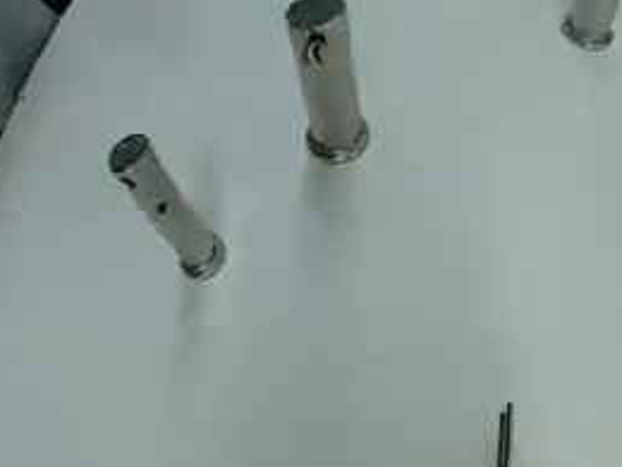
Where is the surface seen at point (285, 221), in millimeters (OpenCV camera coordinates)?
(-10, -4, 191)

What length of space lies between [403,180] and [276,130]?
0.061 m

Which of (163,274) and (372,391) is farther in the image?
(163,274)

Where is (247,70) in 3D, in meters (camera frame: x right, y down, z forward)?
(-0.034, -0.077, 0.237)

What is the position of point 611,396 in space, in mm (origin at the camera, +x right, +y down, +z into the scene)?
(94, 53, 135)

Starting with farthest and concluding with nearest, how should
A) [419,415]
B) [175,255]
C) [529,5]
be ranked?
[529,5], [175,255], [419,415]

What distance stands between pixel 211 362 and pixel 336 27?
116 mm

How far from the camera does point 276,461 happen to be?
0.150 m

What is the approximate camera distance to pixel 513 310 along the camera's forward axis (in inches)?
6.18

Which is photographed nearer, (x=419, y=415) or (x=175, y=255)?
(x=419, y=415)

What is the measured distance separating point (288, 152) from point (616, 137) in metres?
0.138

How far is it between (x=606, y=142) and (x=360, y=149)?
0.103 m

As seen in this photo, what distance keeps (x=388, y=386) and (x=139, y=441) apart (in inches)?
3.59

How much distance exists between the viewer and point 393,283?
0.559 feet

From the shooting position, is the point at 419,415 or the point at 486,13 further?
the point at 486,13

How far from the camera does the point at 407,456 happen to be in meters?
0.142

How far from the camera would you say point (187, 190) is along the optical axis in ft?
0.683

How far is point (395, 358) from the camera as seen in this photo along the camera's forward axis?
0.518 feet

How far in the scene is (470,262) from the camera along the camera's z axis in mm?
168

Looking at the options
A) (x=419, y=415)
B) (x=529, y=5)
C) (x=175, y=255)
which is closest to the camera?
(x=419, y=415)

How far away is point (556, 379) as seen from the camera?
0.143 meters

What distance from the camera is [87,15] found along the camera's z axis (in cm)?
30.6
